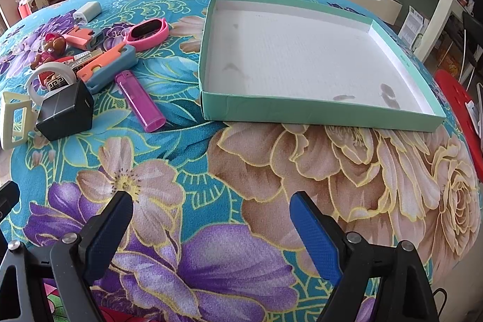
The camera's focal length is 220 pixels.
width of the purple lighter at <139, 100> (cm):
1.9
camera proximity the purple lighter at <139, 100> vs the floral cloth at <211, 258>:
floral cloth
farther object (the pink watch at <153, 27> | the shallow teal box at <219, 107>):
pink watch
